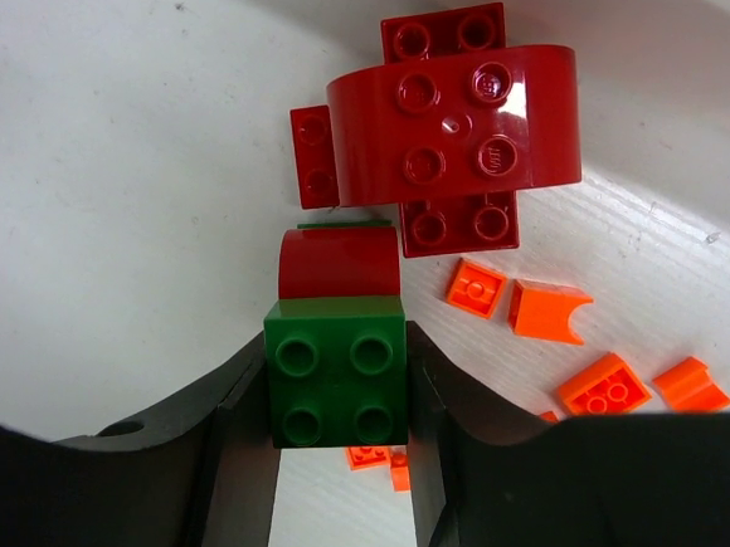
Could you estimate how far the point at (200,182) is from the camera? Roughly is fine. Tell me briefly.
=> It's about 18 centimetres away.
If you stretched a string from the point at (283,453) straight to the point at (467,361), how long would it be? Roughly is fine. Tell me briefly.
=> 8 centimetres or so.
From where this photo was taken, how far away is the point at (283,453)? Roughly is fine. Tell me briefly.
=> It's about 19 centimetres away.
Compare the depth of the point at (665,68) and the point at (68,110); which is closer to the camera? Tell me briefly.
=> Pretty sure it's the point at (665,68).
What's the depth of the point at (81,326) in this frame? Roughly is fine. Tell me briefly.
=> 19 centimetres.
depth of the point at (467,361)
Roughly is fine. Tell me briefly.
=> Looks like 18 centimetres.
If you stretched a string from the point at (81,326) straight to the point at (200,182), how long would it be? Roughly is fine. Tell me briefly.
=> I get 8 centimetres.
